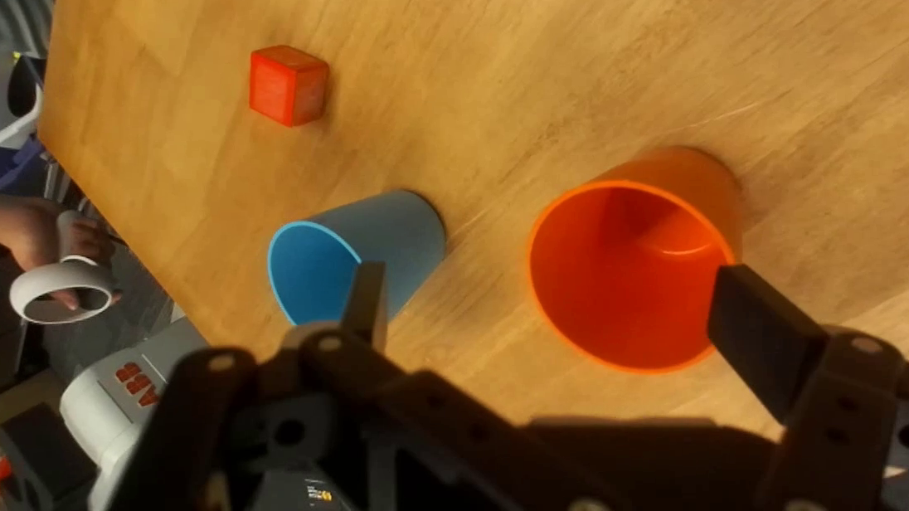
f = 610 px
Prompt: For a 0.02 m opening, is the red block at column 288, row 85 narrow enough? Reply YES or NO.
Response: NO

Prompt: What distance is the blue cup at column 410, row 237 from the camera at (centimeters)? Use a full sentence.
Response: The distance between the lens and the blue cup at column 410, row 237 is 33.1 cm.

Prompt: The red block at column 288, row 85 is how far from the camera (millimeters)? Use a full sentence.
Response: Along the camera's viewing axis, the red block at column 288, row 85 is 353 mm out.

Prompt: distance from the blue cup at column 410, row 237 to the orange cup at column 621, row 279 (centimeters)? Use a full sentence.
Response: The estimated distance from the orange cup at column 621, row 279 to the blue cup at column 410, row 237 is 11.4 cm.

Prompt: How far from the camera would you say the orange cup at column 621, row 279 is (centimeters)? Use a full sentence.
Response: From where the picture was taken, the orange cup at column 621, row 279 is about 27.6 cm away.

